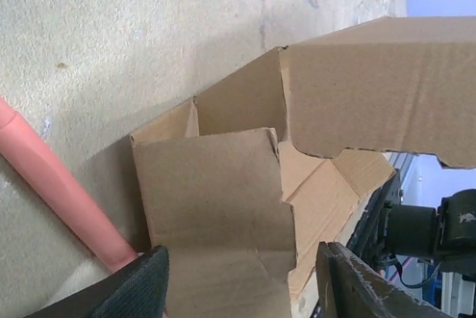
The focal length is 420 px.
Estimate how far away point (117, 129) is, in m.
0.159
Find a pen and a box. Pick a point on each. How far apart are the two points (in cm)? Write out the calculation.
Pen: pixel (8, 131), depth: about 11.6 cm
Box: pixel (260, 158), depth: about 14.1 cm
Difference in the image plane: about 7.1 cm
Depth difference = 14.1 - 11.6 = 2.5 cm
Straight-line distance = sqrt(difference in the image plane^2 + depth difference^2) = sqrt(7.1^2 + 2.5^2) = 7.5 cm
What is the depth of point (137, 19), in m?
0.164
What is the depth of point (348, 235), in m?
0.434
